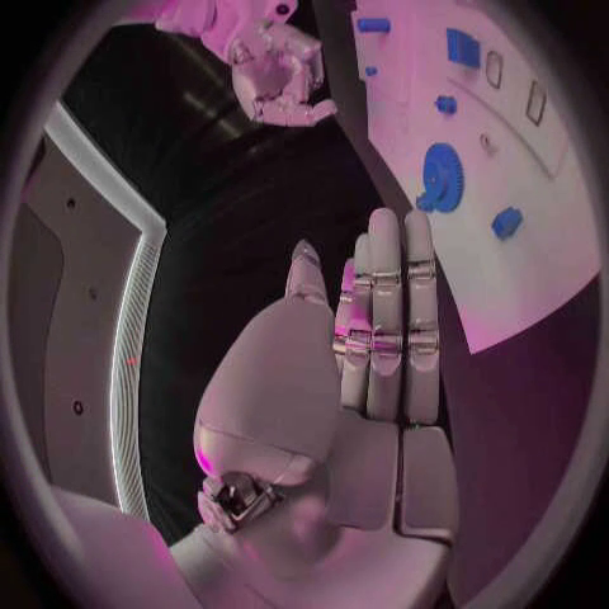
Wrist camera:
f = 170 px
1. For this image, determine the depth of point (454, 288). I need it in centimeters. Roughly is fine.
16cm
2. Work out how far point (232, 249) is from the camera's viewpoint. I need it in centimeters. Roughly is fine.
82cm
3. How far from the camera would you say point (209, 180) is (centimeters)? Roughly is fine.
108cm
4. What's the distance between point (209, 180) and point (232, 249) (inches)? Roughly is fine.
28in
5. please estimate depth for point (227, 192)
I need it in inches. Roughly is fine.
40in
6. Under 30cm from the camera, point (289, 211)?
nope
